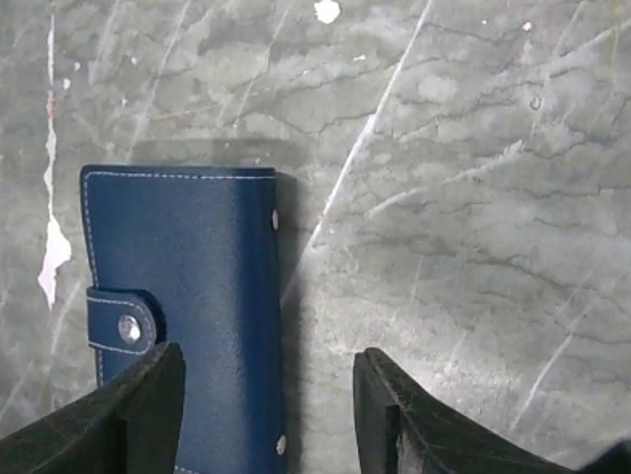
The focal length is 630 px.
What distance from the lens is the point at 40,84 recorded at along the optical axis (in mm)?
245

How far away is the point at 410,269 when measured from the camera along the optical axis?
0.588 feet

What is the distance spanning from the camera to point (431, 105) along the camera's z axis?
171 mm

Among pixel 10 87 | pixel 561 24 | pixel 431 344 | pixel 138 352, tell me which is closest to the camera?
pixel 561 24

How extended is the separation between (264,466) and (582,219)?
0.118 m

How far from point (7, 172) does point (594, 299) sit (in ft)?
0.752

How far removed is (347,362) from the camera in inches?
7.60

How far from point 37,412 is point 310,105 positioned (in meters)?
0.192

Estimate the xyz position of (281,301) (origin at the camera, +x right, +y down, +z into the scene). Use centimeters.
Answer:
(-1.1, 2.1, 20.2)

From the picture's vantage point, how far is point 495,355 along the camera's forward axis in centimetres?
17.0

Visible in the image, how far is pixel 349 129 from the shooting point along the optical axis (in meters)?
0.183

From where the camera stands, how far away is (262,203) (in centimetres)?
18.5

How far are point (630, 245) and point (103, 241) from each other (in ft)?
0.519

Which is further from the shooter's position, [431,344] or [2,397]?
[2,397]

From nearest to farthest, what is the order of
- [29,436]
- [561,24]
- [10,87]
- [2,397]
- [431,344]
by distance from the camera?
[29,436] → [561,24] → [431,344] → [10,87] → [2,397]

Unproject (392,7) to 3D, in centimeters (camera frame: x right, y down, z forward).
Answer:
(2.0, -6.1, 17.3)

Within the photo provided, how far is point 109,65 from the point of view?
8.88 inches

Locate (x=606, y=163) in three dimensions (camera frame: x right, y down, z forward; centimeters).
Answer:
(6.8, -1.7, 15.2)

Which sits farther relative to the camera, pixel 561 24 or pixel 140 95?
pixel 140 95

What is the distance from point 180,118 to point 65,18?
2.57 inches

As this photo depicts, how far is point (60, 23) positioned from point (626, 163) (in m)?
0.198

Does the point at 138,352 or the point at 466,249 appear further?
the point at 138,352

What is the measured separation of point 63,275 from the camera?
25.4 cm
